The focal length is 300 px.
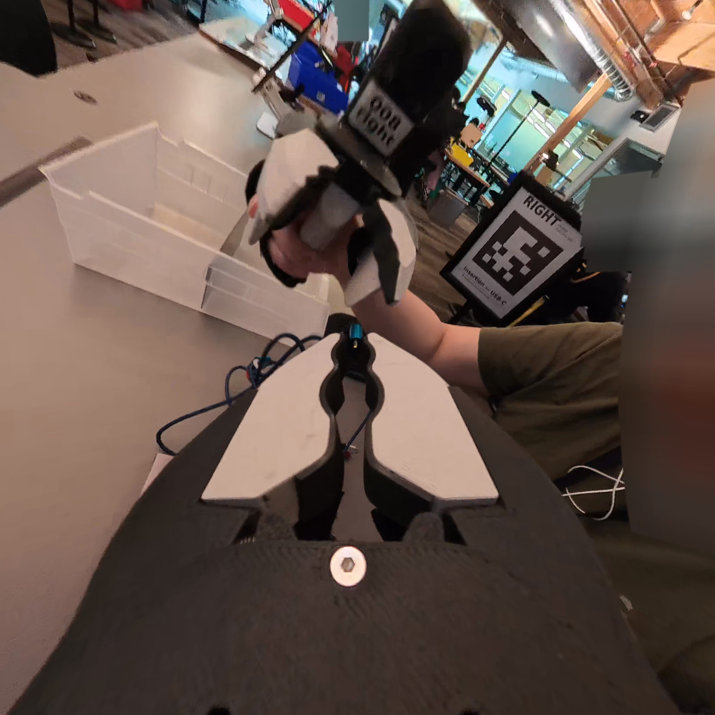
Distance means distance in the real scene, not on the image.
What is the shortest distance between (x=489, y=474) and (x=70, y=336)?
0.376 m

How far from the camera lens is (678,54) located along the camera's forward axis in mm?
4268

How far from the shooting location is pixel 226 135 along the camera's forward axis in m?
0.814

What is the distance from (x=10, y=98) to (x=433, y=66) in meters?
0.645

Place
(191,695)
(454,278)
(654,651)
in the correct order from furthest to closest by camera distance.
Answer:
1. (454,278)
2. (654,651)
3. (191,695)

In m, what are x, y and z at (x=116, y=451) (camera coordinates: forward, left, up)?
(0.250, 0.201, -0.078)

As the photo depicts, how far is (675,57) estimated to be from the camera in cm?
430.7

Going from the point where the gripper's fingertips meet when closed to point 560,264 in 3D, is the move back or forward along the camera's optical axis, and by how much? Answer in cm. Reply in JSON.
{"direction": "forward", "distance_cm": 57.7}

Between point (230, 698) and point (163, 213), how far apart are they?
56.7cm

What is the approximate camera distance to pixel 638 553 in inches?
11.71

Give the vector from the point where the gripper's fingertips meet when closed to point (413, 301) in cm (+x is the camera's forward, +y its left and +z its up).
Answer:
(28.2, -8.0, 7.1)

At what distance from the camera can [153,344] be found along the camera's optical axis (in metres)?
0.323

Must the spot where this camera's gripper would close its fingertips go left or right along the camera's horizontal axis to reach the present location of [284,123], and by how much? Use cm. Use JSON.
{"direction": "left", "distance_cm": 3.8}

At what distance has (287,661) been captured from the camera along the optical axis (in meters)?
0.041

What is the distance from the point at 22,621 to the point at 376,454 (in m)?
0.264

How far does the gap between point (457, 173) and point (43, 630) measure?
5567mm

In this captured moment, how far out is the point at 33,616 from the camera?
18.1 cm

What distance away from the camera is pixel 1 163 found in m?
0.364

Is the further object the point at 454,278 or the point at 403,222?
the point at 454,278

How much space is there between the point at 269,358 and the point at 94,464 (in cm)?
18.8

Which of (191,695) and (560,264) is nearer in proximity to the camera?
(191,695)

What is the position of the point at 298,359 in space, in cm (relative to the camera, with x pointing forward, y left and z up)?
(10.8, 2.1, -0.1)

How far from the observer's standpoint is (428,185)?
4387mm

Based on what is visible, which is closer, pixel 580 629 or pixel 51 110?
pixel 580 629

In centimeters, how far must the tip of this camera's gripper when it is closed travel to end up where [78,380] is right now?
27.8

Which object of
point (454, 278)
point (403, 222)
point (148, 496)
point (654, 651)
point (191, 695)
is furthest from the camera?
point (454, 278)

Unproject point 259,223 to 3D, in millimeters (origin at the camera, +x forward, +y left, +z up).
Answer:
(160, 52, 71)
